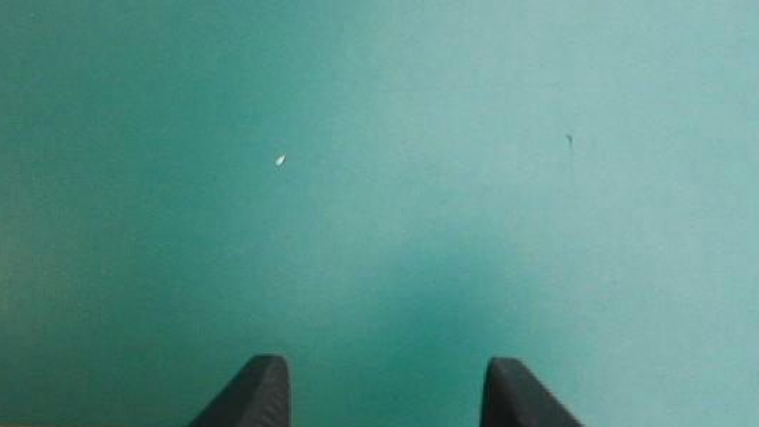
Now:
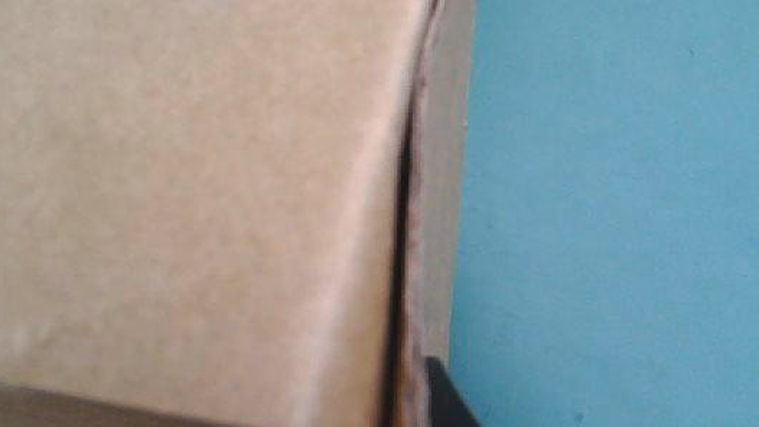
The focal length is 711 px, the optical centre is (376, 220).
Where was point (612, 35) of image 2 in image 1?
[467, 137]
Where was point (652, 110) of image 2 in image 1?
[527, 233]
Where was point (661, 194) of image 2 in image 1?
[547, 342]
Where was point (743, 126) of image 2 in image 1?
[640, 242]
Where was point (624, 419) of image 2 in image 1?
out of view
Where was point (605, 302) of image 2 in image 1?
out of view
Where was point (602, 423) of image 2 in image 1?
out of view
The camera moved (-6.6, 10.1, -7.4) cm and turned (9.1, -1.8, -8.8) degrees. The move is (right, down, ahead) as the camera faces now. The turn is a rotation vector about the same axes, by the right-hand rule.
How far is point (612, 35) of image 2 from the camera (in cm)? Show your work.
In image 1: (467, 137)
Lens distortion: small
Corrected for the turn = (467, 137) rotated by (-9.1, 1.8, 8.8) degrees = (492, 266)
Disparity in y = 266 - 35 = 231 px
Pixels from centre = 266 - 220 = 46 px
Depth = (focal length * move down - pixels from centre * move ahead) / disparity = (711 * 10.1 - 46 * (-7.4)) / 231 = (7181.1 - (-340.4)) / 231 = 7521.5 / 231 = 32.6 cm
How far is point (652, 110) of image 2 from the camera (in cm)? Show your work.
In image 1: (527, 233)
Lens distortion: small
Corrected for the turn = (527, 233) rotated by (-9.1, 1.8, 8.8) degrees = (541, 373)
Disparity in y = 373 - 110 = 263 px
Pixels from centre = 373 - 220 = 153 px
Depth = (focal length * move down - pixels from centre * move ahead) / disparity = (711 * 10.1 - 153 * (-7.4)) / 263 = (7181.1 - (-1132.2)) / 263 = 8313.3 / 263 = 31.6 cm
